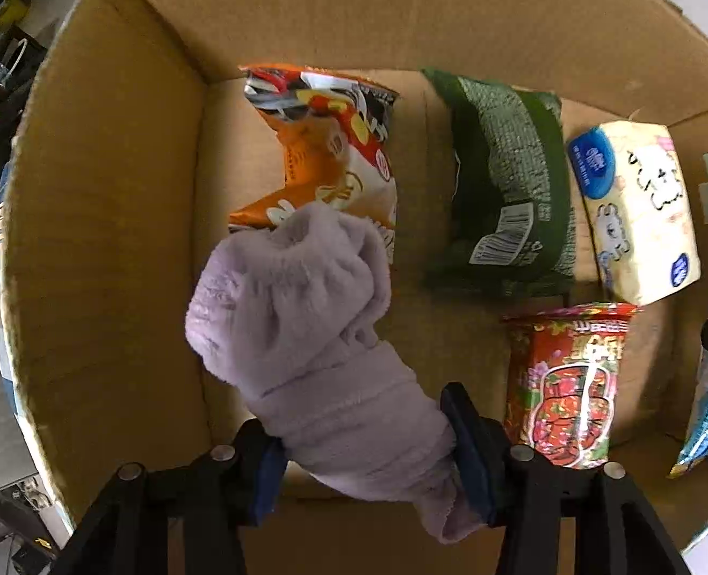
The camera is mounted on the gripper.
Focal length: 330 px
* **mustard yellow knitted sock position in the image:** not in view
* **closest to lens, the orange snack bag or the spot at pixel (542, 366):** the orange snack bag
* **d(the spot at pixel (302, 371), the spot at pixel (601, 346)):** 13.7 centimetres
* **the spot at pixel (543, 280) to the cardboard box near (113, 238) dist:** 17.3 centimetres
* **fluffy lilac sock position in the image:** (306, 323)
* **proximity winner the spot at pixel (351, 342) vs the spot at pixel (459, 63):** the spot at pixel (351, 342)
